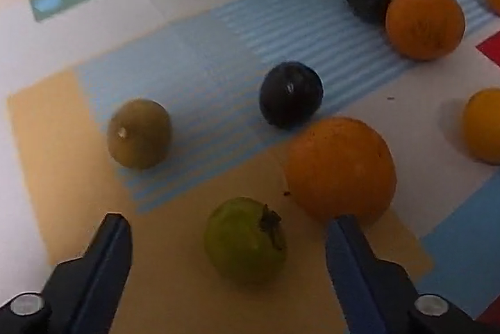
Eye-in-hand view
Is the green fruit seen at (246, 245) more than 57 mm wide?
No
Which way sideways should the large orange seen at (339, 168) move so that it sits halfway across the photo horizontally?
left
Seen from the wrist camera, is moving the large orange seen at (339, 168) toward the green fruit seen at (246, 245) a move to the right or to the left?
left
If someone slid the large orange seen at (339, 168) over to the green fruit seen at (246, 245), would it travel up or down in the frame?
down
